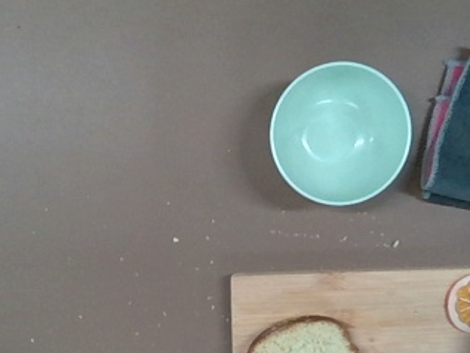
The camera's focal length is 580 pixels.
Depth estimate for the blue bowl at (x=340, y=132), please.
525 mm
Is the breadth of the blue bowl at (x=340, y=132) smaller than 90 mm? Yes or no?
no
